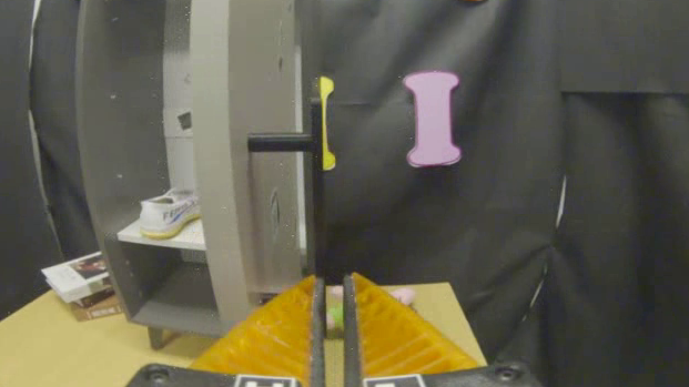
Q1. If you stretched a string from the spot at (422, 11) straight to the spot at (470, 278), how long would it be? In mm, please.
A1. ~1028 mm

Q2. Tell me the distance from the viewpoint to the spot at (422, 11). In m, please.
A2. ~0.928 m

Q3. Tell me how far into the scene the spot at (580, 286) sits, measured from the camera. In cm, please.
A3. ~97.1 cm

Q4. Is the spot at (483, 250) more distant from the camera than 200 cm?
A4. no

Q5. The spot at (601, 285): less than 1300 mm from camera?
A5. yes

